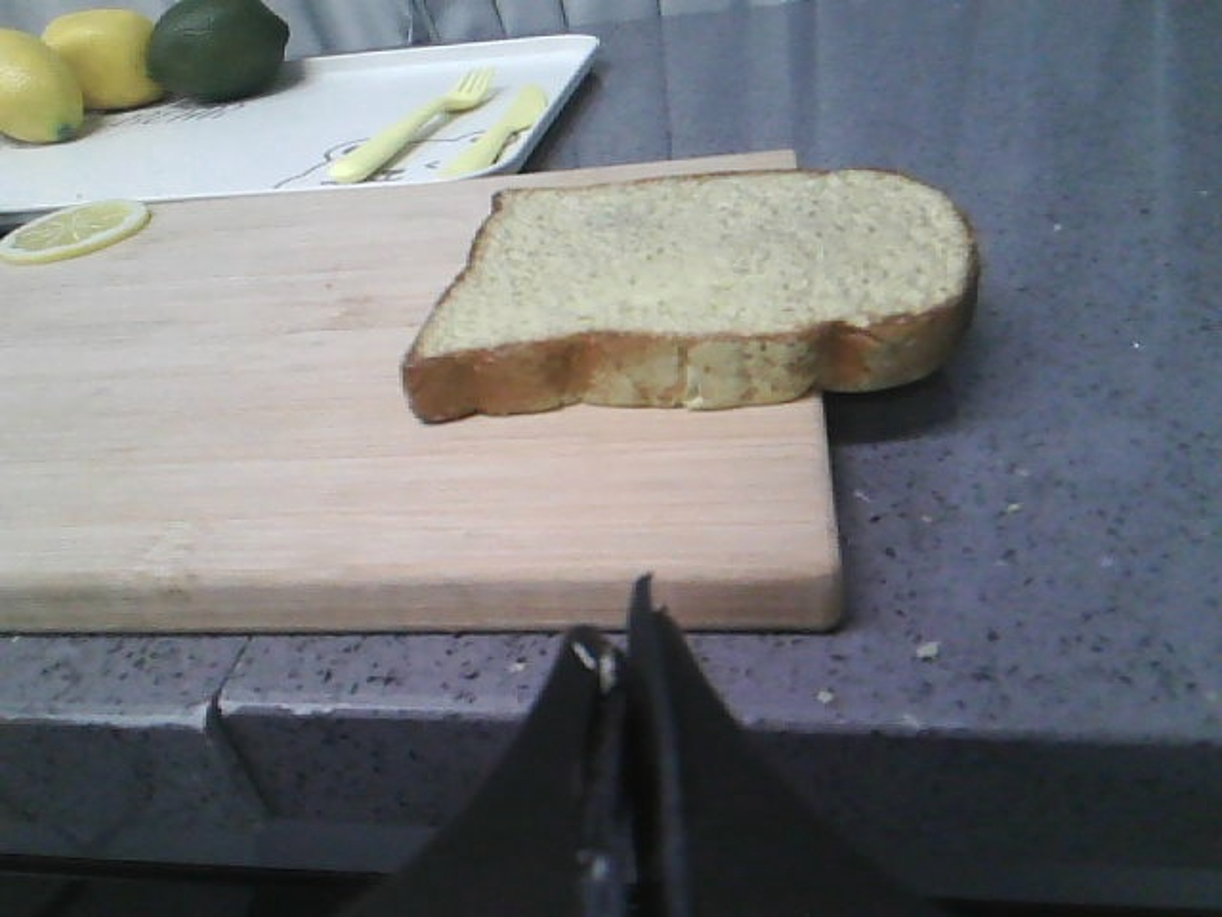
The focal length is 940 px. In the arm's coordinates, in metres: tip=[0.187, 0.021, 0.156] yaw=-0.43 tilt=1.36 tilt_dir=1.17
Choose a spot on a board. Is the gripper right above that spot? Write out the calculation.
Board: pixel (287, 440)
Spot straight below the gripper: below the image
Error right in the image ≈ -0.090 m
Error up in the image ≈ 0.123 m
Image right, in the arm's axes = (cos(yaw), sin(yaw)) = (cos(-0.43), sin(-0.43)) = (0.909, -0.417)
Image up, in the arm's axes = (-sin(yaw), cos(yaw)) = (0.417, 0.909)
Move = error right × image right + error up × image up = -0.090 × (0.909, -0.417) + 0.123 × (0.417, 0.909) = (-0.031, 0.149) m
New position = tip + move = (0.187, 0.021) + (-0.031, 0.149) = (0.156, 0.170) m
Distance to move = √((-0.031)² + 0.149²) = 0.152 m
Lined up (within 0.02 m)? 0.152 ≥ 0.02, so no
